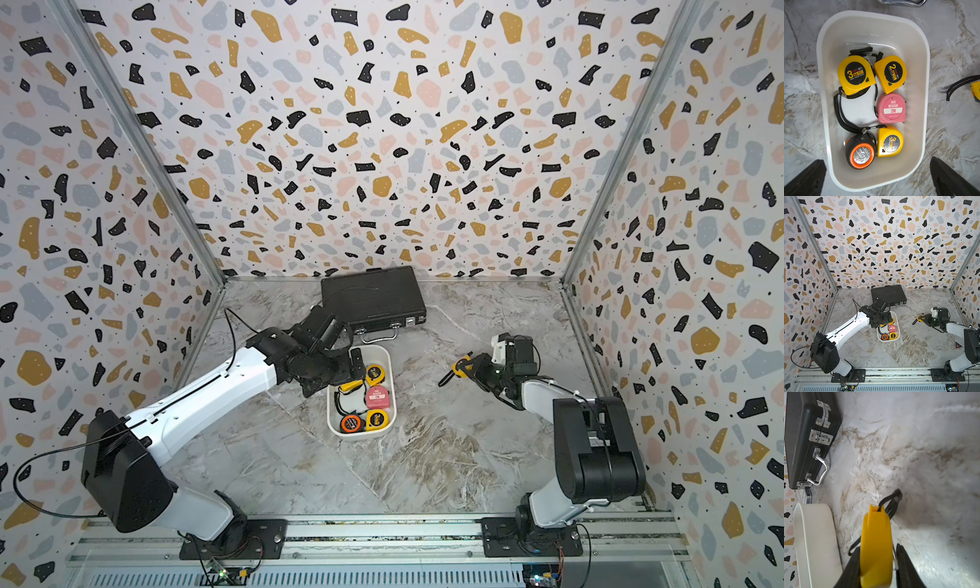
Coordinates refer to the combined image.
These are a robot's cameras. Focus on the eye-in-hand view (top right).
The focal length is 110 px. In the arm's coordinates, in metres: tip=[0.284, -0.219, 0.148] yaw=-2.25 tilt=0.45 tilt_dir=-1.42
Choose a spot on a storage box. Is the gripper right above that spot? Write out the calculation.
Storage box: at (925, 67)
Where the gripper would land: (857, 119)
Error right in the picture ≈ 0.107 m
Error up in the picture ≈ 0.090 m
Picture right, in the arm's axes = (cos(yaw), sin(yaw)) = (cos(-2.25), sin(-2.25)) = (-0.628, -0.778)
Picture up, in the arm's axes = (-sin(yaw), cos(yaw)) = (0.778, -0.628)
Move = error right × picture right + error up × picture up = 0.107 × (-0.628, -0.778) + 0.090 × (0.778, -0.628) = (0.003, -0.140) m
Target = tip + move = (0.284, -0.219) + (0.003, -0.140) = (0.287, -0.359) m
Distance to move = √(0.003² + (-0.140)²) = 0.140 m
Lined up (within 0.02 m)? 0.140 ≥ 0.02, so no
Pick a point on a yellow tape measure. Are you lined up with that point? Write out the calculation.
Yellow tape measure: at (977, 89)
Where the gripper would land: (857, 119)
Error right in the picture ≈ 0.269 m
Error up in the picture ≈ 0.055 m
Picture right, in the arm's axes = (cos(yaw), sin(yaw)) = (cos(-2.25), sin(-2.25)) = (-0.628, -0.778)
Picture up, in the arm's axes = (-sin(yaw), cos(yaw)) = (0.778, -0.628)
Move = error right × picture right + error up × picture up = 0.269 × (-0.628, -0.778) + 0.055 × (0.778, -0.628) = (-0.126, -0.244) m
Target = tip + move = (0.284, -0.219) + (-0.126, -0.244) = (0.158, -0.463) m
Distance to move = √((-0.126)² + (-0.244)²) = 0.275 m
Lined up (within 0.02 m)? 0.275 ≥ 0.02, so no
